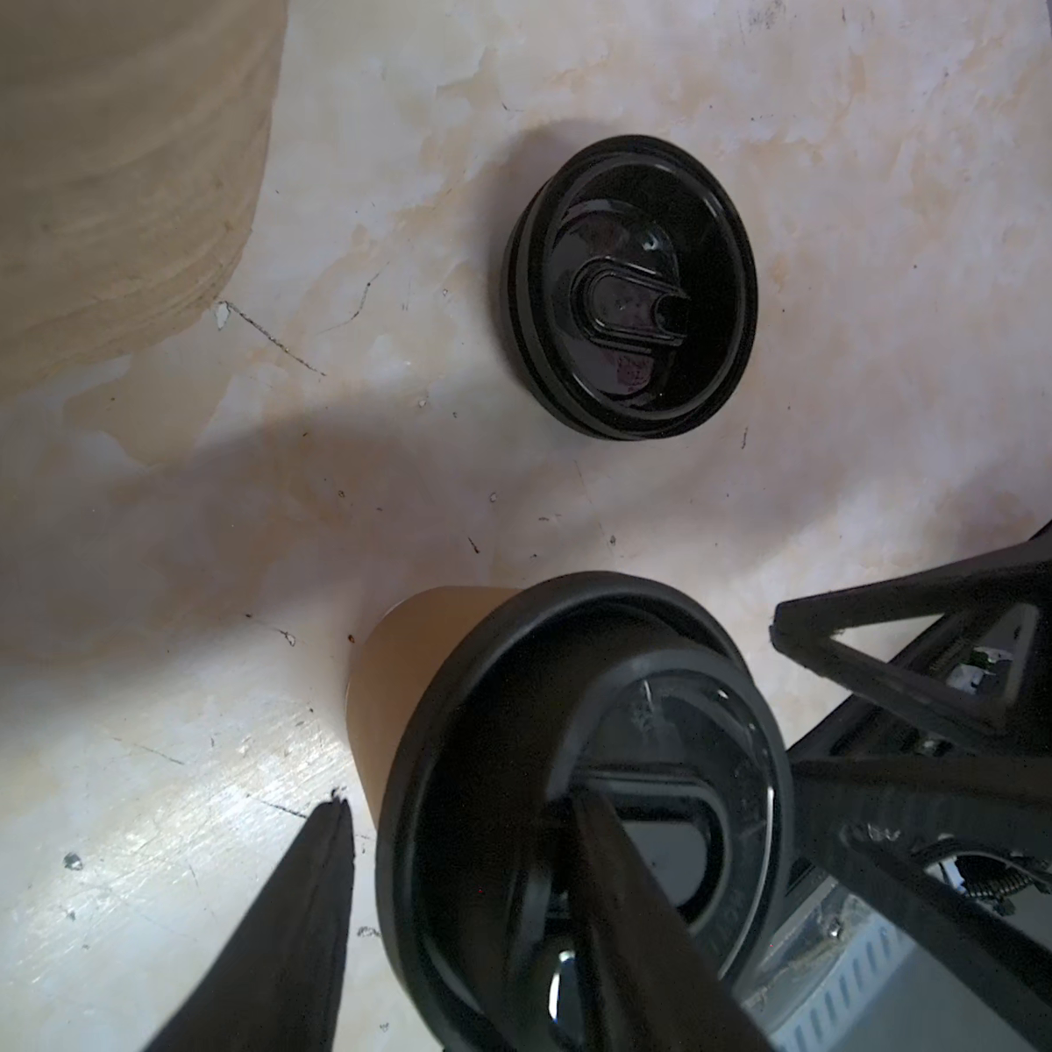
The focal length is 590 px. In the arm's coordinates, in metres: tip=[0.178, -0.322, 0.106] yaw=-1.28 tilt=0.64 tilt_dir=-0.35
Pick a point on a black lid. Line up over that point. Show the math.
Black lid: at (469, 729)
Going straight down, the gripper lands at: (452, 837)
Error right in the picture: about 0.005 m
Error up in the picture: about 0.014 m
Picture right, in the arm's axes = (cos(yaw), sin(yaw)) = (cos(-1.28), sin(-1.28)) = (0.287, -0.958)
Picture up, in the arm's axes = (-sin(yaw), cos(yaw)) = (0.958, 0.287)
Move = error right * picture right + error up * picture up = 0.005 * (0.287, -0.958) + 0.014 * (0.958, 0.287) = (0.015, -0.001) m
Target = tip + move = (0.178, -0.322) + (0.015, -0.001) = (0.193, -0.323) m
Distance to move = sqrt(0.015^2 + (-0.001)^2) = 0.015 m
Lined up before the move (within 0.02 m)? 0.015 < 0.02, so yes
